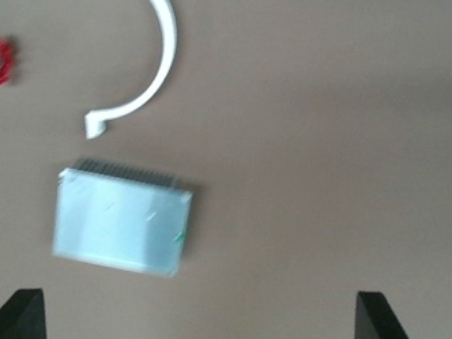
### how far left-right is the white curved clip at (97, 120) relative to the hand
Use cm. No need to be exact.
12 centimetres left

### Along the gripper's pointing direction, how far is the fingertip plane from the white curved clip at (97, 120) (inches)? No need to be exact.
14 inches

